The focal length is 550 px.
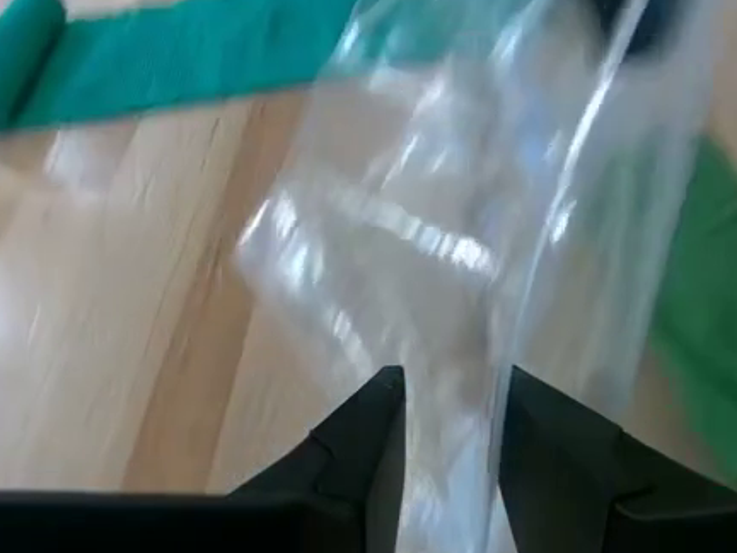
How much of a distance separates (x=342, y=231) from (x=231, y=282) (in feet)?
0.156

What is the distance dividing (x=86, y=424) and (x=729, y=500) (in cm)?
19.7

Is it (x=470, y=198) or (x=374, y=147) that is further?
(x=374, y=147)

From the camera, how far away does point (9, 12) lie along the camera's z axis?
31.9 cm

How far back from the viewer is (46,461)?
18.9 cm

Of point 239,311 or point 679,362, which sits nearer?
point 679,362

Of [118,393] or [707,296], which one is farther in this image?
[118,393]

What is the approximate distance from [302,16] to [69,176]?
0.485 ft

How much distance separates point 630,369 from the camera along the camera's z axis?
16.8 centimetres

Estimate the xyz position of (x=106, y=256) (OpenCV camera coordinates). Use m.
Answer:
(-0.110, -0.008, 0.237)

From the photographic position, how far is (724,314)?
13.6 cm

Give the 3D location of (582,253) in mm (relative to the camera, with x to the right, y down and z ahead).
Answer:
(76, -8, 193)

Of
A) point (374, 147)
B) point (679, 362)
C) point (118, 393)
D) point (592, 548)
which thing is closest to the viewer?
point (592, 548)

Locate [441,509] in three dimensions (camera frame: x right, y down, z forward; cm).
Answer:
(2.1, 6.7, 15.7)

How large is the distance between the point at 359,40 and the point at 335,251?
0.133 metres

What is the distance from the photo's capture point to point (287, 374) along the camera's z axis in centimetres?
19.0

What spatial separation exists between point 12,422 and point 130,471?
5.4 centimetres

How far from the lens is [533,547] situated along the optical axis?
0.254 feet

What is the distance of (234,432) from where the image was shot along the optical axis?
0.182 meters

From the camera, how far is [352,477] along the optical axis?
61 millimetres

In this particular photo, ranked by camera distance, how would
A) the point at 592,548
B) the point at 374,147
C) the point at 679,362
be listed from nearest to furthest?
the point at 592,548
the point at 679,362
the point at 374,147

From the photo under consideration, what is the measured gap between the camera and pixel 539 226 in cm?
20.3

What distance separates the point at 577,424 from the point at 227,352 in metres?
0.148
